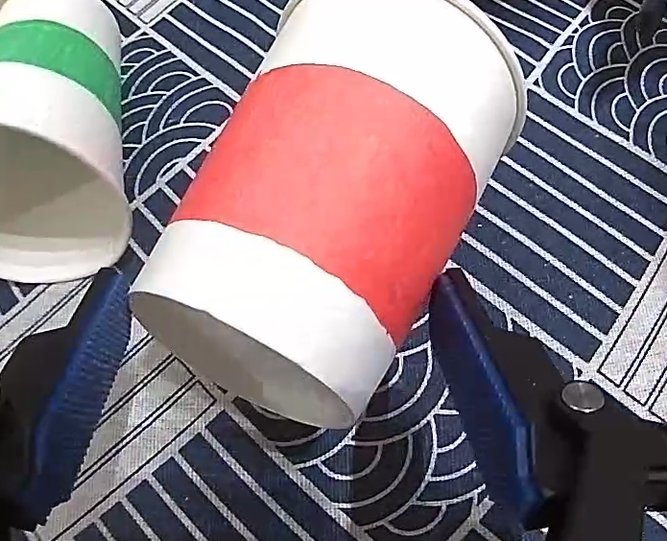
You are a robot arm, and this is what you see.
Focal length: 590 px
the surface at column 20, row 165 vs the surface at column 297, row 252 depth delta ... 66 mm
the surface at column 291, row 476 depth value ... 156 mm
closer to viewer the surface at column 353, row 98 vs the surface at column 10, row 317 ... The surface at column 353, row 98
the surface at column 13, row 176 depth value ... 170 mm
